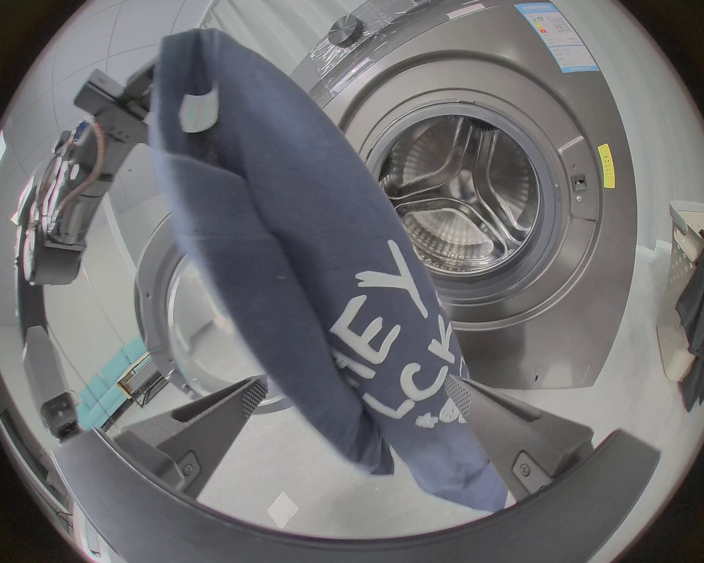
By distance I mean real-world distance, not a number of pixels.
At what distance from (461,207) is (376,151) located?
13.76 inches

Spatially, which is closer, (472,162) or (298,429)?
(472,162)

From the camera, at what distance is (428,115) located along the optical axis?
0.194 m

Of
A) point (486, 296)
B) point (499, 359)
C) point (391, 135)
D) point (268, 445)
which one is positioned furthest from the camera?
point (268, 445)

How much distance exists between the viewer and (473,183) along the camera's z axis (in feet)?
1.384

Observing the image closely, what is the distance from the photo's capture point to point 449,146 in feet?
1.340

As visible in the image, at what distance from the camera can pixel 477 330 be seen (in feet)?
1.083

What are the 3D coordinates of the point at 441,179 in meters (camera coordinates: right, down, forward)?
(0.250, -0.287, 0.468)

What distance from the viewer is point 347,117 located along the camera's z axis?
252 mm

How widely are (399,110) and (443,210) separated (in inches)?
14.45

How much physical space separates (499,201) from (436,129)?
0.258 meters

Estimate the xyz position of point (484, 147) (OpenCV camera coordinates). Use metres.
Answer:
(0.334, -0.338, 0.361)

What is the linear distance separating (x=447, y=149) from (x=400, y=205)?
0.746 feet

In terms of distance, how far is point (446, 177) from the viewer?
17.97 inches

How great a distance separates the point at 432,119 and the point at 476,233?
15.89 inches

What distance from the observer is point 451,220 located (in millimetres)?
522

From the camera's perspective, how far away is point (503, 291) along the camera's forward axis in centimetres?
26.5

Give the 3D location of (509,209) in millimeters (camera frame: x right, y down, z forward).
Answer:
(427, -194, 408)

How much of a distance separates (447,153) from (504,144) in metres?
0.157

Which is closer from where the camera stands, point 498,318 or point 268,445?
point 498,318

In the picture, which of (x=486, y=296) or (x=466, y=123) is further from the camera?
(x=466, y=123)

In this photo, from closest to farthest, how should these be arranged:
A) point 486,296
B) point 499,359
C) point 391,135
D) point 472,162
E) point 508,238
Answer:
point 391,135 < point 486,296 < point 499,359 < point 472,162 < point 508,238

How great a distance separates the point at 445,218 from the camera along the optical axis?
530 mm
